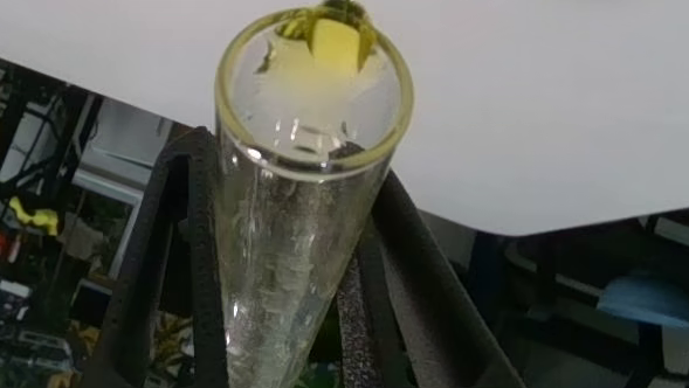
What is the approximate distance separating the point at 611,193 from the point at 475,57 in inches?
5.25

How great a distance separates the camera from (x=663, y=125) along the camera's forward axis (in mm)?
286

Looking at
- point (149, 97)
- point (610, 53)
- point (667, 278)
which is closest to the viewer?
point (610, 53)

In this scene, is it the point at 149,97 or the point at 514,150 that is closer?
the point at 514,150

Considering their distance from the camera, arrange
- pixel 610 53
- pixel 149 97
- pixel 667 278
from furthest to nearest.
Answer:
pixel 667 278 → pixel 149 97 → pixel 610 53

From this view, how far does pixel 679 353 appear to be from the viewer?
2.24 metres

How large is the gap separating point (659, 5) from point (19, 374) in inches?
111.95

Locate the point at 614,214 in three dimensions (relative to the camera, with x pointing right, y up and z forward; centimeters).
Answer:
(13.1, -1.0, 40.5)

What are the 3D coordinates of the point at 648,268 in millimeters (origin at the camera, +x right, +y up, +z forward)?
(671, -167, 1849)

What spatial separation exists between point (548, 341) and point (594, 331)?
120 mm

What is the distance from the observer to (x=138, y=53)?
0.37 meters

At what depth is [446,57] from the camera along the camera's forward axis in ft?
0.92

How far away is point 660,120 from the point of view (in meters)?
0.28

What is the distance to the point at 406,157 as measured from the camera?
412 mm

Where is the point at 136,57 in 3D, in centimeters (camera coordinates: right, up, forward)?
(-10.8, 7.1, 37.8)

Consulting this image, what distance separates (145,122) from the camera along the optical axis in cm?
275.3

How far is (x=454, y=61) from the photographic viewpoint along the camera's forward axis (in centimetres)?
28.0

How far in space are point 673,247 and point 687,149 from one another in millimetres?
1685

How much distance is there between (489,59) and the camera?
27.2cm

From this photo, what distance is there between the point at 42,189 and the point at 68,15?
6.097ft

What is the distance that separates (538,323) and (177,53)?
1805 millimetres

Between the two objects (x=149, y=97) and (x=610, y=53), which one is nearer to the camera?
(x=610, y=53)
